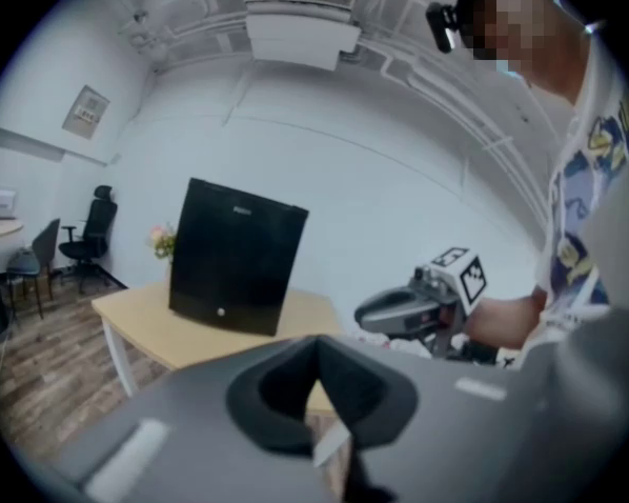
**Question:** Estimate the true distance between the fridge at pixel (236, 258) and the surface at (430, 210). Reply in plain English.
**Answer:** The actual distance between the fridge at pixel (236, 258) and the surface at (430, 210) is close to 1.68 m.

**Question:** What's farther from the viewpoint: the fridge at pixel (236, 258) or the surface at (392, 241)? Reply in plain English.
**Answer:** Depth comparison of the fridge at pixel (236, 258) and the surface at (392, 241): the farther is the surface at (392, 241).

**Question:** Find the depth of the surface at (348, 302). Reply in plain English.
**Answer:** The surface at (348, 302) sits 1.30 m from the camera.

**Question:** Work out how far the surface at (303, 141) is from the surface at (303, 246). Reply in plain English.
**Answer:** The real-world distance between the surface at (303, 141) and the surface at (303, 246) is approximately 0.94 m.

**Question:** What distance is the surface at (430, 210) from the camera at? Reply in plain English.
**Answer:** The surface at (430, 210) lies at roughly 1.33 m from the camera.

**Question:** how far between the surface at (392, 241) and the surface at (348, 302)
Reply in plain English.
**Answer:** A straight line from the surface at (392, 241) to the surface at (348, 302) would be 0.66 m long.

